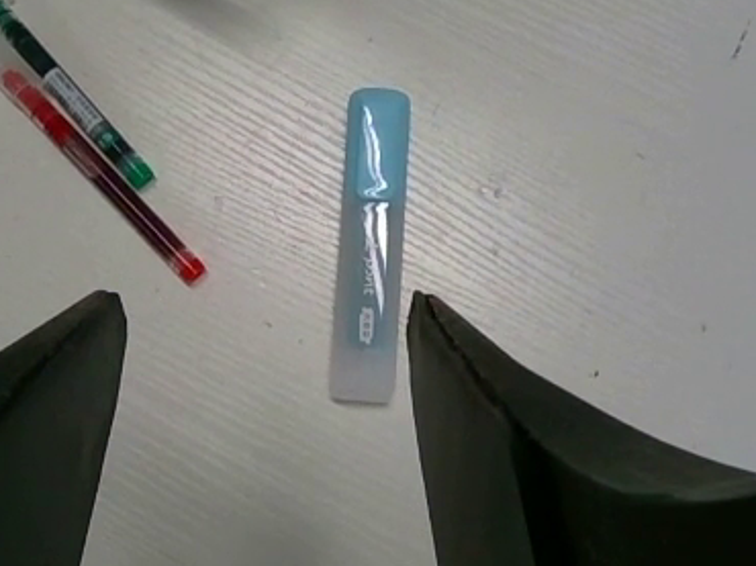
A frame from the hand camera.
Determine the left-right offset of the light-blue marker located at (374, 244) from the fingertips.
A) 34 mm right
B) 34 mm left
A)

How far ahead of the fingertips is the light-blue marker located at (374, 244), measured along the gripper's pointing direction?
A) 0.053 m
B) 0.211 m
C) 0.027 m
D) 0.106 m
D)

